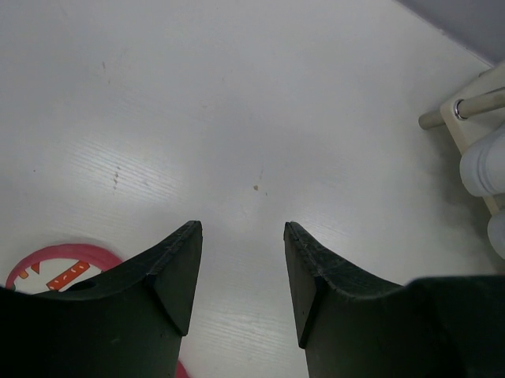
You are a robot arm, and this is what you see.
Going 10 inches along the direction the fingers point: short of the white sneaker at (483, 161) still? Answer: No.
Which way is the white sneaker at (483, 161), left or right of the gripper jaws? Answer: Right.
